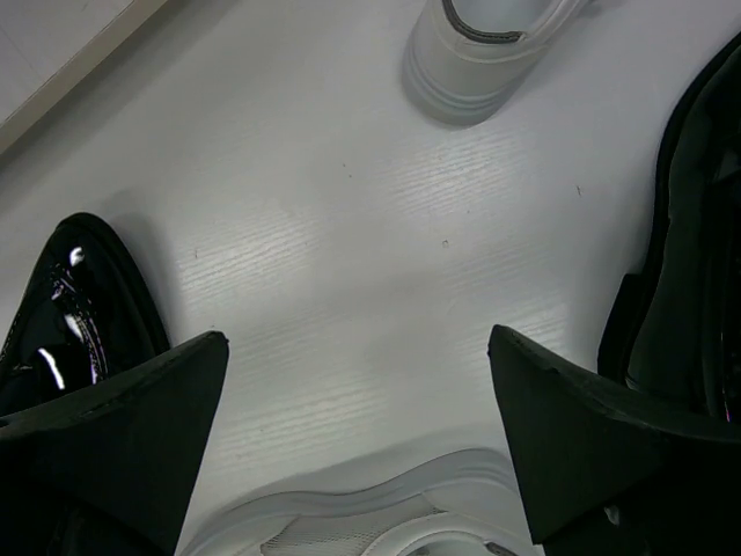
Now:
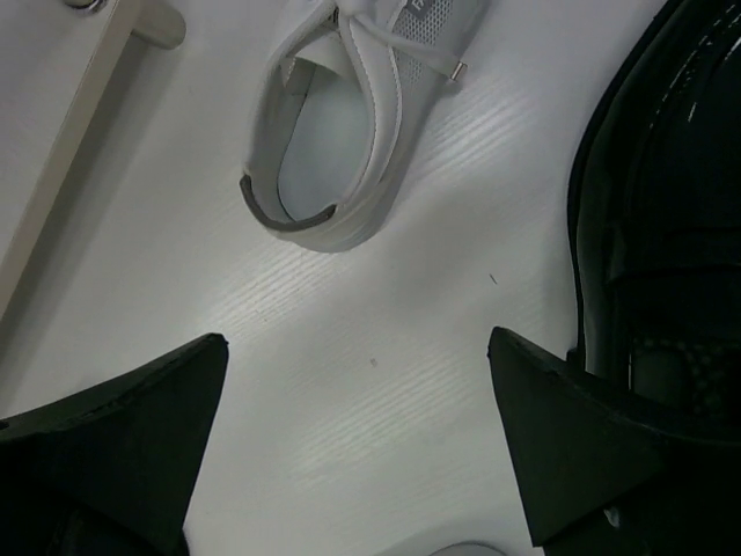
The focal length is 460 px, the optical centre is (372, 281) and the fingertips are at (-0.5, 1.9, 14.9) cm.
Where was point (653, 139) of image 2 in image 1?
out of view
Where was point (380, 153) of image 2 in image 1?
[563, 9]
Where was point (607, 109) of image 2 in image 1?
[721, 64]
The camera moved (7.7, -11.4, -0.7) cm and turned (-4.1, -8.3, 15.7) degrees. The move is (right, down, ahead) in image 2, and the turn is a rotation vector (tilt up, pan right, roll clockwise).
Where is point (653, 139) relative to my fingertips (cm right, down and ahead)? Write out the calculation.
Same point in image 1: out of view, so can't triangulate
Depth by eye ≈ 19.8 cm
Right of the camera ≈ 12.3 cm
Down from the camera ≈ -6.2 cm
Offset = (right, down, depth) - fingertips = (12.3, -6.2, 19.8) - (-0.5, 1.9, 14.9) = (12.8, -8.1, 4.9) cm
If I closed now, would that point be between the fingertips? no
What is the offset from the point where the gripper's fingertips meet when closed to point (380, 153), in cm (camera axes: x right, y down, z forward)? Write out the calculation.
Same point in image 1: (563, 9)
Lens distortion: small
With the camera's turn undone = (563, 9) rotated by (4.1, 8.3, -15.7) degrees = (560, -114)
Shift in y = -114 - 153 = -267 px
Pixels from centre = -114 - 281 = -395 px
Depth = (focal length × move down - pixels from centre × move ahead) / shift = (460 × (-11.4) - (-395) × (-0.7)) / (-267) = (-5244 - 276.5) / (-267) = -5520.5 / (-267) = 20.7 cm
Right of the camera = (x - centre x) × depth / focal length = (380 - 372) × 20.7 / 460 = 0.4 cm
Down from the camera = (y - centre y) × depth / focal length = (153 - 281) × 20.7 / 460 = -5.8 cm
Offset = (right, down, depth) - fingertips = (0.4, -5.8, 20.7) - (-0.5, 1.9, 14.9) = (0.9, -7.7, 5.8) cm
If I closed now, would that point be between the fingertips? no
